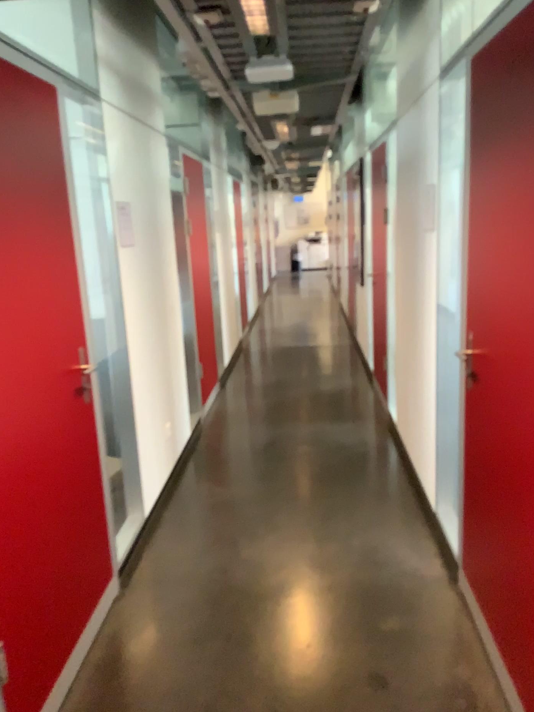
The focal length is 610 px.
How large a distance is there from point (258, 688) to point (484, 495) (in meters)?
1.02

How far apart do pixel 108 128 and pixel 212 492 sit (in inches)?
82.2

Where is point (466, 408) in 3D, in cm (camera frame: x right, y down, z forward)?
(69, 18, 211)

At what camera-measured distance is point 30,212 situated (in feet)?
6.48

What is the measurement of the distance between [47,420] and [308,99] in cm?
275

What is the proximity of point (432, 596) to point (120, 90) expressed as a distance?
9.21ft

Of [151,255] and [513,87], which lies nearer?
[513,87]

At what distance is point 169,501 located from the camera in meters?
3.55

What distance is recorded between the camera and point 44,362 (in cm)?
208

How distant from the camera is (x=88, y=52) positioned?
2658 mm

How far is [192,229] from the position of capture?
488 cm

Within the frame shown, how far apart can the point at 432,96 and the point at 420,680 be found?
247 cm

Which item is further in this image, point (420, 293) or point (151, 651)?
point (420, 293)

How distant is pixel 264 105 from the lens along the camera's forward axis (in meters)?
3.76

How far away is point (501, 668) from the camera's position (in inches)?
78.7

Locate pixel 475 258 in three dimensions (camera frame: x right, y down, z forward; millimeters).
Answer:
(687, -322, 2004)

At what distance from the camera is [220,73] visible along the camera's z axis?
307 cm

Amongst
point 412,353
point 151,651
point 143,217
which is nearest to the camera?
point 151,651

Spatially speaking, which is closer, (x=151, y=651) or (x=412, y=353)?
(x=151, y=651)

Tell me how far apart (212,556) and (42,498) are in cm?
116

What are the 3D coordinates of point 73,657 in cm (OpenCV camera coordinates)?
(-70, 110, 224)

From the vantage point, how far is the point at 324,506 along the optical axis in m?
3.40

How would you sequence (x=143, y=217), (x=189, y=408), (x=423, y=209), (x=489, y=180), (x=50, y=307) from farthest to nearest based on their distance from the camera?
(x=189, y=408) → (x=143, y=217) → (x=423, y=209) → (x=50, y=307) → (x=489, y=180)
